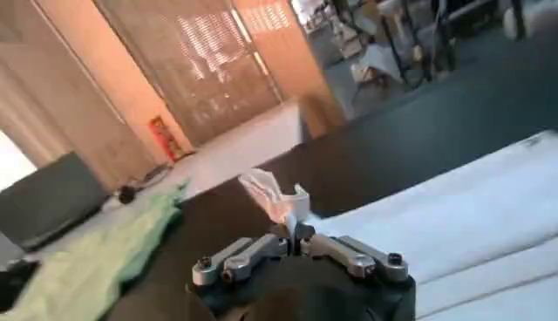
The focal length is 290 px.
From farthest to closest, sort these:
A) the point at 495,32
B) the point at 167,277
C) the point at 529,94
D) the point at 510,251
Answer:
the point at 495,32 → the point at 167,277 → the point at 529,94 → the point at 510,251

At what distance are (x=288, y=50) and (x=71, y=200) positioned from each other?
40.24 inches

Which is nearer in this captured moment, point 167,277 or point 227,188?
point 167,277

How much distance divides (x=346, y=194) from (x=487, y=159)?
0.166 m

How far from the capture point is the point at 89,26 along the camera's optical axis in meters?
1.292

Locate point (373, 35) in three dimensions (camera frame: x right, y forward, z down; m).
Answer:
(1.297, 3.847, -1.686)

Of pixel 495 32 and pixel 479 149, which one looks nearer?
pixel 479 149

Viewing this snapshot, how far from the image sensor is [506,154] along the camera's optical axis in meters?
0.303

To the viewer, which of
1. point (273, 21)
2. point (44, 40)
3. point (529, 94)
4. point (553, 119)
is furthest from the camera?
point (44, 40)

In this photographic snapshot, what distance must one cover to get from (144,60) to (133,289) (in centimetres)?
110.0

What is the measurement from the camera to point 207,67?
1348mm

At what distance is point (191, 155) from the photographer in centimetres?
123.4

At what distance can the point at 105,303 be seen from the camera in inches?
18.36

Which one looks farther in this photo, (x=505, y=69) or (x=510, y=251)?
(x=505, y=69)

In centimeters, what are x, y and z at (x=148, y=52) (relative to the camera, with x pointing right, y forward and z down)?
(-57.5, 128.4, -48.5)

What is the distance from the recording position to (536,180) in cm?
25.7

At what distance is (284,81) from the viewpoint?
4.268 feet

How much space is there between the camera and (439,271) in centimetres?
23.4

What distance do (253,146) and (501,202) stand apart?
2.161ft

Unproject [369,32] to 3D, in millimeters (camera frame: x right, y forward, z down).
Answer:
(1235, 3835, -1715)

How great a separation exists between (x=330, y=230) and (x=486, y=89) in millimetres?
338

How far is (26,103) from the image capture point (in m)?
1.452

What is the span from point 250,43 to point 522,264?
4.340 feet
